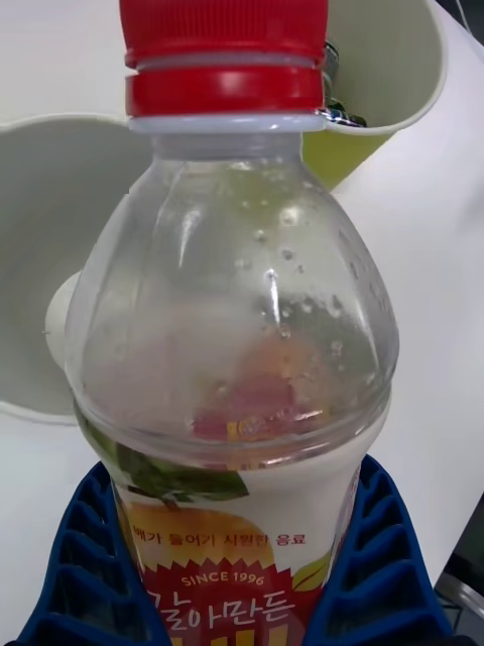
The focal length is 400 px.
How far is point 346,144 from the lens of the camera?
0.32 m

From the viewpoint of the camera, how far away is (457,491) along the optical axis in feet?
1.69

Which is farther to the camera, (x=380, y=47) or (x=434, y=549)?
(x=434, y=549)

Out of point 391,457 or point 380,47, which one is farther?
point 391,457

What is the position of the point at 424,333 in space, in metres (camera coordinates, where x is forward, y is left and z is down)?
(0.551, -0.256, 0.012)

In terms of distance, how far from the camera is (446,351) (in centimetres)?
55.3

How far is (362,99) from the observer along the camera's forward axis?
42.8 centimetres

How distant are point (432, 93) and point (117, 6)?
45.4 centimetres

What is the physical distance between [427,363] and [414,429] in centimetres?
9.1

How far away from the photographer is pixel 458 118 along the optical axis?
2.109 feet

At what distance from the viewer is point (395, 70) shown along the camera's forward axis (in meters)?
0.39

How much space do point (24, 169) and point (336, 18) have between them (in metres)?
0.37

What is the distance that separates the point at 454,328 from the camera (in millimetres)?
563

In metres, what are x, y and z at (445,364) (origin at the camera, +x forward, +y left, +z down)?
(0.548, -0.284, 0.055)

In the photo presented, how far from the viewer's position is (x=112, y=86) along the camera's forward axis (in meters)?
0.50

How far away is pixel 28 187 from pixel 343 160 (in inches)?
9.89

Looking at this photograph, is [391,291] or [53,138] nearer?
[53,138]
